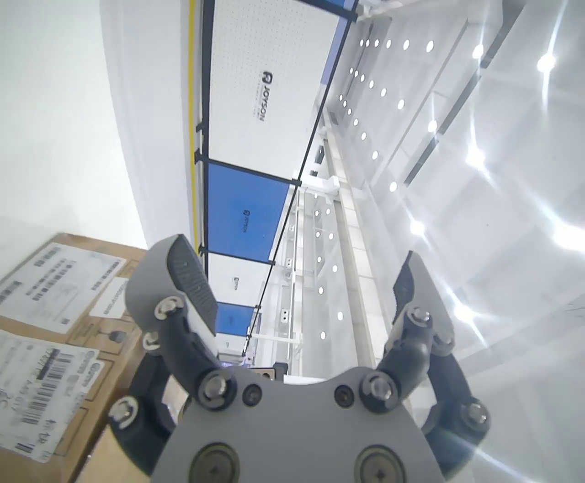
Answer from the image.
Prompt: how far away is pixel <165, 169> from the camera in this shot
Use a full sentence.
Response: The distance between the camera and pixel <165, 169> comes out to 1.73 metres.

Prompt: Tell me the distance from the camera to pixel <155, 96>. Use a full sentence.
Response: In this image, the depth of pixel <155, 96> is roughly 1.37 metres.

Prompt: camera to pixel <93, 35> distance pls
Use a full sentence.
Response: In this image, the depth of pixel <93, 35> is roughly 0.23 metres.

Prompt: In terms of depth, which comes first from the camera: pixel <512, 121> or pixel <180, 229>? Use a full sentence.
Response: Depth-wise, of pixel <512, 121> and pixel <180, 229>, the nearer is pixel <180, 229>.

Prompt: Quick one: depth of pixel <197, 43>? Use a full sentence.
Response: Along the camera's viewing axis, pixel <197, 43> is 1.68 metres out.

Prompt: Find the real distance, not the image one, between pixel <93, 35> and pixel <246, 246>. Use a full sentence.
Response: The estimated distance from pixel <246, 246> to pixel <93, 35> is 2.98 metres.

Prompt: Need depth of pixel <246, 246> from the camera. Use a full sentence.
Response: In camera coordinates, pixel <246, 246> has a depth of 3.15 metres.

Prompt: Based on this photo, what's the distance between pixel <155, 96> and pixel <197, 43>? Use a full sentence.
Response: A straight line from pixel <155, 96> to pixel <197, 43> would be 0.75 metres long.

